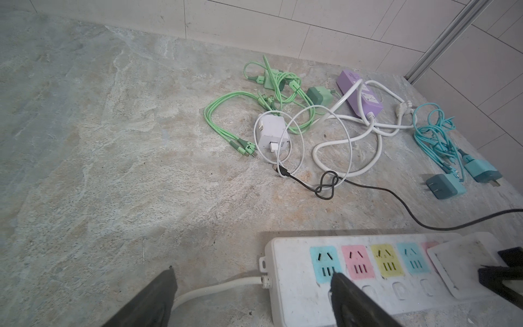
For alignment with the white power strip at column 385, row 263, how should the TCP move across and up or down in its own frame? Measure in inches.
Right by 6.4 inches, then down by 4.0 inches.
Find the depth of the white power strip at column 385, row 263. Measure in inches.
Approximately 8.6 inches.
